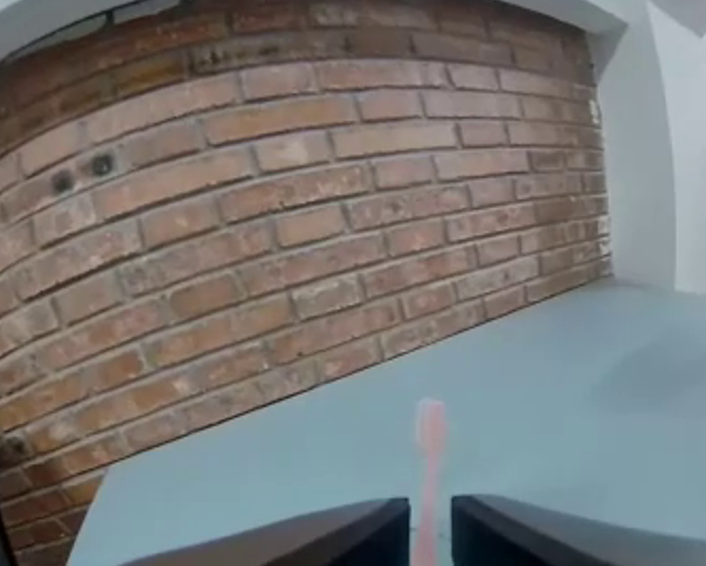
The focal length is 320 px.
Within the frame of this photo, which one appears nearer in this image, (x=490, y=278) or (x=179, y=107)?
(x=179, y=107)

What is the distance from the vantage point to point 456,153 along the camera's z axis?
1.839ft

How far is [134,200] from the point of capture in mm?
432

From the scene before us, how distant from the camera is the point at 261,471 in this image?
35.6cm

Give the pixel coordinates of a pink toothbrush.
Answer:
(429, 526)

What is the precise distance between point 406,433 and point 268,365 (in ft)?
0.838

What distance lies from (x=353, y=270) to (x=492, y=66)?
1.628 ft

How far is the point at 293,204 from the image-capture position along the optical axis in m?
0.497

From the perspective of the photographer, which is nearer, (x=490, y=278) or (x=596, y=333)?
(x=596, y=333)

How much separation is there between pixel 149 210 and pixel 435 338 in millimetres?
518

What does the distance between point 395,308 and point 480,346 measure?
0.547ft

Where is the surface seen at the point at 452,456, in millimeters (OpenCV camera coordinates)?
(107, 190, 304)

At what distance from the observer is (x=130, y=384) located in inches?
17.62

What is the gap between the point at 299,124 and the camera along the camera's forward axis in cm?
48.6

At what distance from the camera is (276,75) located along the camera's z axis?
18.31 inches

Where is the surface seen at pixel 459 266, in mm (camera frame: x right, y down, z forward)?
(198, -36, 586)

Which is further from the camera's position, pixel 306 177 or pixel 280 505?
pixel 306 177

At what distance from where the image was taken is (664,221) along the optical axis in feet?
1.810
